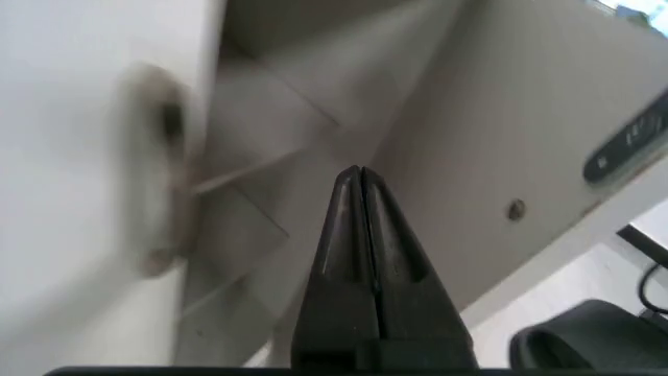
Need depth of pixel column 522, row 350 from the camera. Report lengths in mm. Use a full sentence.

Measured from the camera, pixel column 522, row 350 is 250 mm away.

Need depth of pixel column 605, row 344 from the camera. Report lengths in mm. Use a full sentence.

Measured from the camera, pixel column 605, row 344 is 242 mm away.

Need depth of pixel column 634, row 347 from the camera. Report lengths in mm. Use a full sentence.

Measured from the camera, pixel column 634, row 347 is 241 mm away.

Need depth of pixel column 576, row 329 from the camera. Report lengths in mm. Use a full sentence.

Measured from the camera, pixel column 576, row 329 is 250 mm away.

